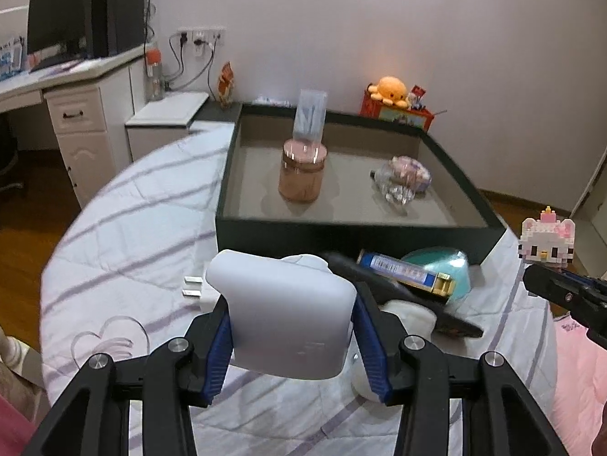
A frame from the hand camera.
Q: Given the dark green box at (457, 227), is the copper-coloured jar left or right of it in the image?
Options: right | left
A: left
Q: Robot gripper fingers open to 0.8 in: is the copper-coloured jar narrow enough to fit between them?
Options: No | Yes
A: No
